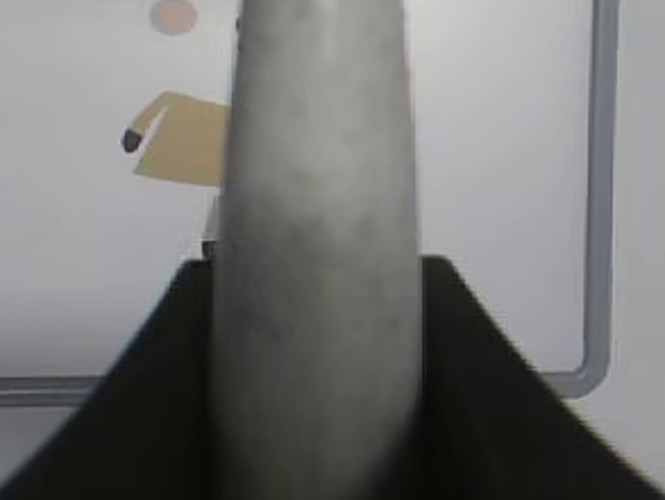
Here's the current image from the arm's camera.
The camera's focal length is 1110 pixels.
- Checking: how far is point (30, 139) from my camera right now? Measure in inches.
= 12.0
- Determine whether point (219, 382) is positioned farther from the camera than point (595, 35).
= no
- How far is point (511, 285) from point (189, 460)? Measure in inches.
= 9.9
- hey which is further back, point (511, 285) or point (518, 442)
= point (511, 285)
